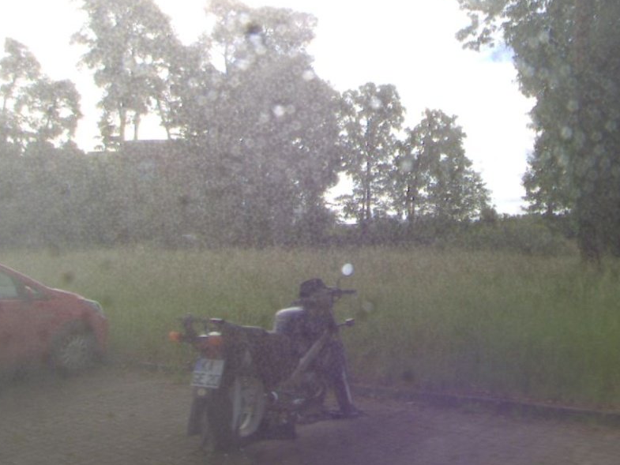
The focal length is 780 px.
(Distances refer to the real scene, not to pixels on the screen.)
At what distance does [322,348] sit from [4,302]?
12.7 feet

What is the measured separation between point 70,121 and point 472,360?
72.6 m

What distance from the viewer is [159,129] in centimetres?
7073

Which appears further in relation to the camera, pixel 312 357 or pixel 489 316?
pixel 489 316

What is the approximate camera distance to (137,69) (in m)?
51.3

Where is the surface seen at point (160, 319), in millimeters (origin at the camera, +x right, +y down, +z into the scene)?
(-1931, 1087, 10154)

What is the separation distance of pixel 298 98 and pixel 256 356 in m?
49.3

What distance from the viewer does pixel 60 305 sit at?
353 inches

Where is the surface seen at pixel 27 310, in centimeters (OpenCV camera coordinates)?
(-307, 81, 857)

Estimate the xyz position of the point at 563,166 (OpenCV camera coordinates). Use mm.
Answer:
(9617, -2377, 29017)

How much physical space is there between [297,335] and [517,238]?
2827 inches

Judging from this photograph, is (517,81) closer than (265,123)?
Yes

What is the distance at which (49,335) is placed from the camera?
28.8ft

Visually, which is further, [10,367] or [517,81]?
[517,81]

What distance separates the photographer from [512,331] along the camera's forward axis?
7555 millimetres

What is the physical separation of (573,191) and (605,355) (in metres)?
19.3

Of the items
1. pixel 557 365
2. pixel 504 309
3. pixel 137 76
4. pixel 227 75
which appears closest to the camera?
pixel 557 365

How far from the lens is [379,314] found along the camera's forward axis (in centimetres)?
886

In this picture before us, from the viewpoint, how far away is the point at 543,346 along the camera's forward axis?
7613 millimetres

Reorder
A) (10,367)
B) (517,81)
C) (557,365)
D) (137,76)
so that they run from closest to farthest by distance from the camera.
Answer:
1. (557,365)
2. (10,367)
3. (517,81)
4. (137,76)

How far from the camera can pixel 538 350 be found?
7.28 m

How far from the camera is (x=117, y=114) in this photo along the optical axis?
5959 centimetres

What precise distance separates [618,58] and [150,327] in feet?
54.8
